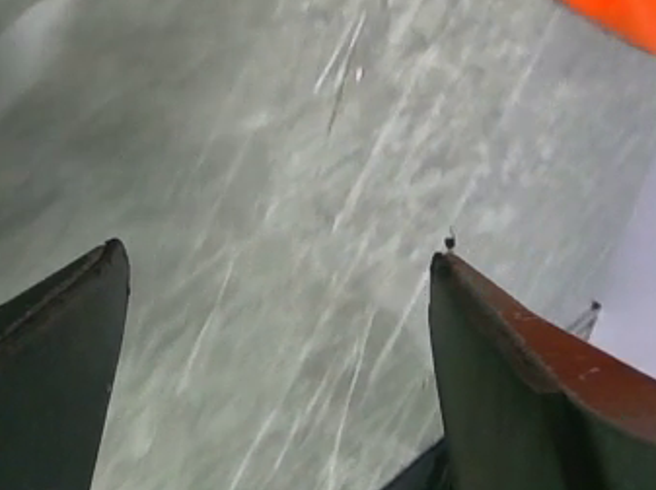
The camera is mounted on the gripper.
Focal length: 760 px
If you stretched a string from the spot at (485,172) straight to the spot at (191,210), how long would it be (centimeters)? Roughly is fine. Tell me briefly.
About 21 centimeters apart.
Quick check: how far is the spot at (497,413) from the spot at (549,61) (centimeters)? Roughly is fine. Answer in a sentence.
I get 32 centimeters.
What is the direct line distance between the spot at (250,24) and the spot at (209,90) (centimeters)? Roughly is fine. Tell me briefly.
Somewhere around 2 centimeters.
